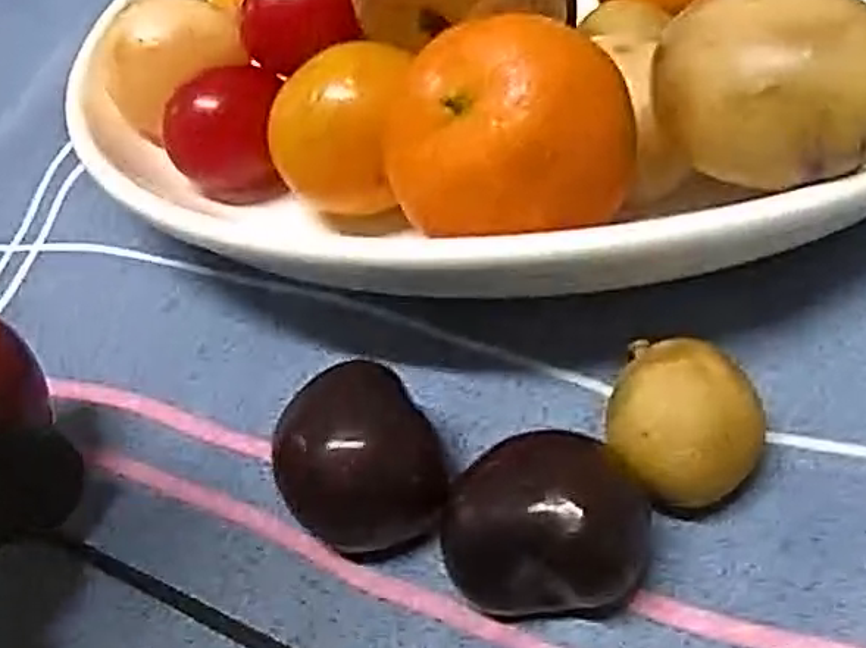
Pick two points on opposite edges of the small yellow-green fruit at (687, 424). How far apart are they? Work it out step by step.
Actual span ≈ 2.7 cm
Endpoints: (628, 358), (745, 488)
Span in pixels = √((745 − 628)² + (488 − 358)²) = 175 px
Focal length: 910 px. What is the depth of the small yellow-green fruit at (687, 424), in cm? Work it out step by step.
Depth = focal length × actual span / span in pixels = 910 × 2.7 / 175 = 14.0 cm
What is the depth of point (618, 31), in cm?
18.0
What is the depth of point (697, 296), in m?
0.173
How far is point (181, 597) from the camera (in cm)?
14.6
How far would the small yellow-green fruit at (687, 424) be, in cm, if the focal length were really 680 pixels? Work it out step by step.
Depth = focal length × actual span / span in pixels = 680 × 2.7 / 175 = 10.5 cm
